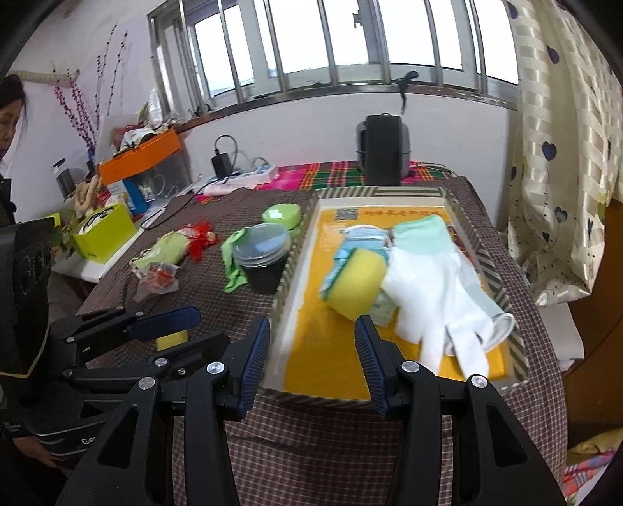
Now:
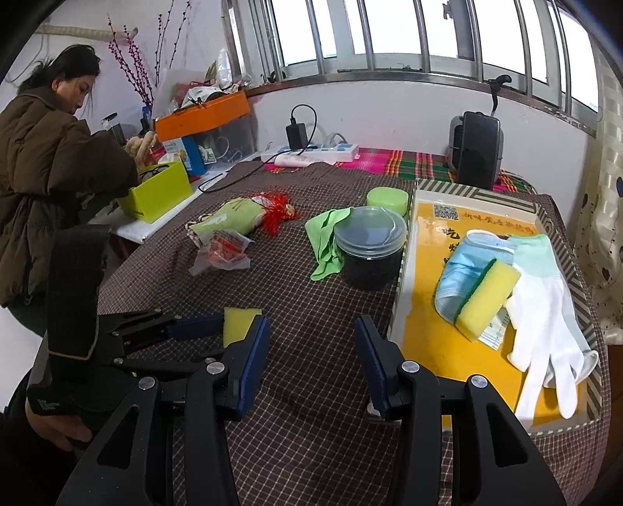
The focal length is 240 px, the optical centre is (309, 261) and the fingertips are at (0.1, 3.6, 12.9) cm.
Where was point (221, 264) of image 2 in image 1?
[158, 290]
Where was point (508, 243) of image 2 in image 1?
[381, 231]
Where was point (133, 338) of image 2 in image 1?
[92, 343]
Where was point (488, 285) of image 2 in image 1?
[348, 272]
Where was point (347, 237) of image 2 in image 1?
[243, 253]
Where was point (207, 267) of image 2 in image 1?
[148, 294]
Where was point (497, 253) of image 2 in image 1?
[367, 243]
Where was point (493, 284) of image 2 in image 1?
[353, 270]
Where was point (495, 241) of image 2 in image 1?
[367, 232]
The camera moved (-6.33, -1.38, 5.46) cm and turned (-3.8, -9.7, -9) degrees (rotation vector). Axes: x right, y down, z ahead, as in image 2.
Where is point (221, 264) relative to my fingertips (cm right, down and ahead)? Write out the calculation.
Match in image 1: (158, 290)
Lens distortion: too large to triangulate
Depth ≈ 27.0 cm
Right of the camera ≈ -10.4 cm
Down from the camera ≈ 0.5 cm
Offset = (right, down, depth) - fingertips = (-10.4, 0.5, 27.0) - (0.1, 3.6, 12.9) = (-10.5, -3.1, 14.1) cm
Would the fingertips close on that exact spot? no
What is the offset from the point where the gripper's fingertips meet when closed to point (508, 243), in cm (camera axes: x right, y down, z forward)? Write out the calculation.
Match in image 1: (381, 231)
Lens distortion: too large to triangulate
Depth ≈ 16.1 cm
Right of the camera ≈ 17.9 cm
Down from the camera ≈ -1.6 cm
Offset = (right, down, depth) - fingertips = (17.9, -1.6, 16.1) - (0.1, 3.6, 12.9) = (17.8, -5.2, 3.2) cm
Would the fingertips close on that exact spot? no
